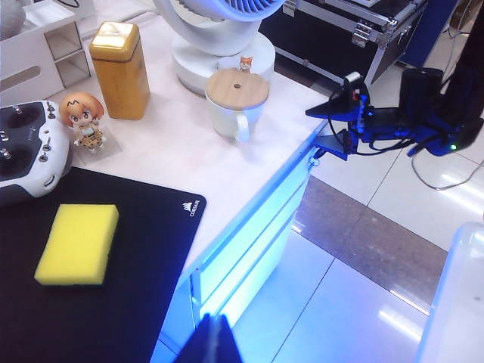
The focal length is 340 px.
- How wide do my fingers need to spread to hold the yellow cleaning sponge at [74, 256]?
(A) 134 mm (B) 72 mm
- B
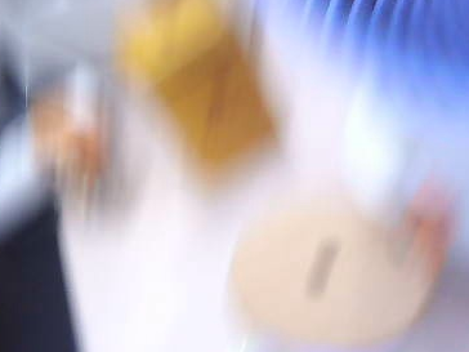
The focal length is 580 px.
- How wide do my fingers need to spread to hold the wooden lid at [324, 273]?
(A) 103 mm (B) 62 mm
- A
